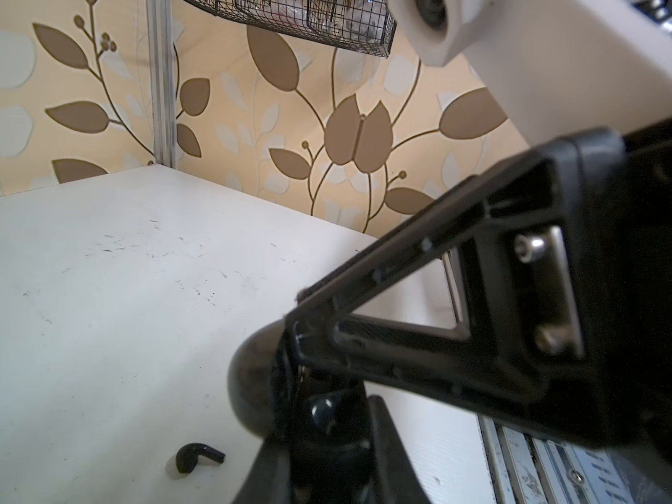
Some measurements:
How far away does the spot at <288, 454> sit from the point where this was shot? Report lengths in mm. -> 69
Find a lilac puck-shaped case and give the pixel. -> can't see any lilac puck-shaped case
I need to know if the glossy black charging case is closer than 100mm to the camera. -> yes
